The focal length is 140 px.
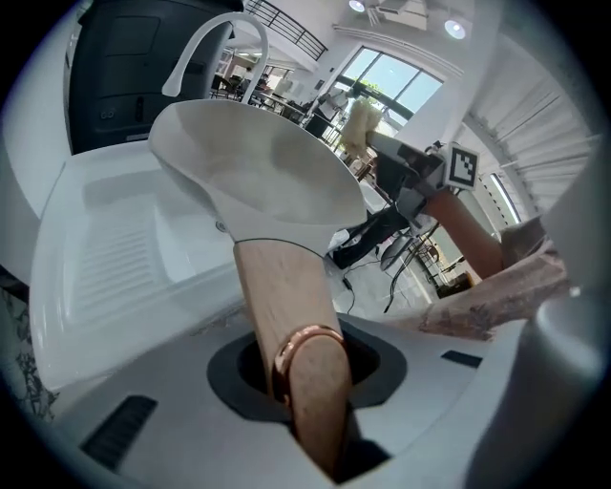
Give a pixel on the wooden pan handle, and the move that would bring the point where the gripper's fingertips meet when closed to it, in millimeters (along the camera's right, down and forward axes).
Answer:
[287, 315], offset (-16, -18, -44)

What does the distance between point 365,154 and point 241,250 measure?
0.25m

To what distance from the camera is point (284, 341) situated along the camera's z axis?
0.06m

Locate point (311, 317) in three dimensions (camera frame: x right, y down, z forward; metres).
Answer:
(0.004, 0.039, 0.070)

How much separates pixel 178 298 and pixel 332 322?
0.20 metres

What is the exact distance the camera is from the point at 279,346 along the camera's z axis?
5.9 cm

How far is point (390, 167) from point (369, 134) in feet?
0.22

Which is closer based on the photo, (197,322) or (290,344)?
(290,344)

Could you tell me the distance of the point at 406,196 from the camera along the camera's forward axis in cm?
20.3

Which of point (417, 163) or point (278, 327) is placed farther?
point (417, 163)

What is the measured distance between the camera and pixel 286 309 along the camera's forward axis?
0.07 m

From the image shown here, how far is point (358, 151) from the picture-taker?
20.8 centimetres

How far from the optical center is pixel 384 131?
10.725 feet

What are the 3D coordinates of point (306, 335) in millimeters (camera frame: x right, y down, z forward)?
(1, 46, 64)

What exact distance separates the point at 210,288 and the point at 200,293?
0.59 inches

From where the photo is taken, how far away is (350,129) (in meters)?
0.19

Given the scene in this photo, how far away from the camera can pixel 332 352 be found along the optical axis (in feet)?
0.21

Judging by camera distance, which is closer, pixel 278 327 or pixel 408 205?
pixel 278 327
